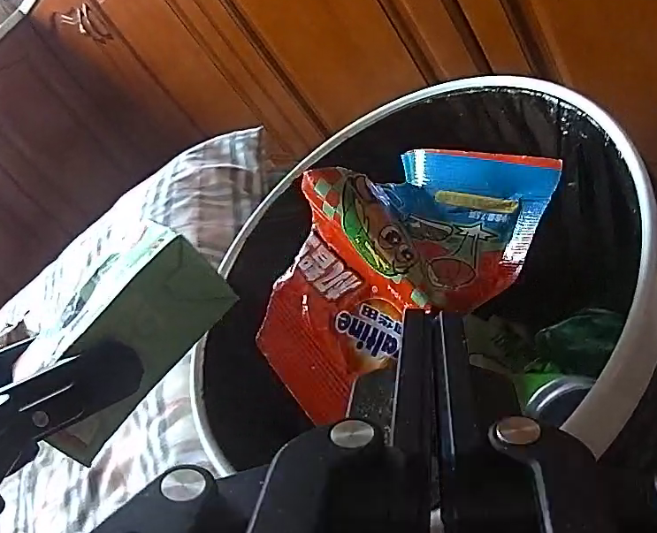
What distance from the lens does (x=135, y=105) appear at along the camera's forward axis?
1357mm

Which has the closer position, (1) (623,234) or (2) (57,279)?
(1) (623,234)

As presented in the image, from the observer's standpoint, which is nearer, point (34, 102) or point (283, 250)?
point (283, 250)

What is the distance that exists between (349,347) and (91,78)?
1522 millimetres

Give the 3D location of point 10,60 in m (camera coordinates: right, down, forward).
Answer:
(-0.973, -0.550, 1.335)

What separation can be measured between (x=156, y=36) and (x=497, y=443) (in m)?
1.089

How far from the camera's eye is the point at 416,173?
16.3 centimetres

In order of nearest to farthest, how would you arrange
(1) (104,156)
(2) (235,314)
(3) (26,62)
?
(2) (235,314) → (3) (26,62) → (1) (104,156)

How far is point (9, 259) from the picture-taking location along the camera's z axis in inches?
57.71

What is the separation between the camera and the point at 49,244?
154.3 centimetres

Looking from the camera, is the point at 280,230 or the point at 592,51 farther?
the point at 592,51

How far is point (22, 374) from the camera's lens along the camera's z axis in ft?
0.583

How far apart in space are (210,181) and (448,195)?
0.290 metres

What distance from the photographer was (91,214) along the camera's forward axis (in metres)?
1.610

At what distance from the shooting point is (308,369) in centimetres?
14.5

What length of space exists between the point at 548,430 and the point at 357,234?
73 millimetres

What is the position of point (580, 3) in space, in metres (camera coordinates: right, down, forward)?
(0.246, -0.258, 0.453)

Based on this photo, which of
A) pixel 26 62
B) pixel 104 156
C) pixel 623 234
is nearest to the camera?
pixel 623 234

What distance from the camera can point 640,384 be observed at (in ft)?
0.436

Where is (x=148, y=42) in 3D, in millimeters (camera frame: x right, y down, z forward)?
(-390, -444, 1026)

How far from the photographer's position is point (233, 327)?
25.8cm

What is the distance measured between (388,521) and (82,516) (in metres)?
0.259

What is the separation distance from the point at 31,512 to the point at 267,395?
20.4 cm
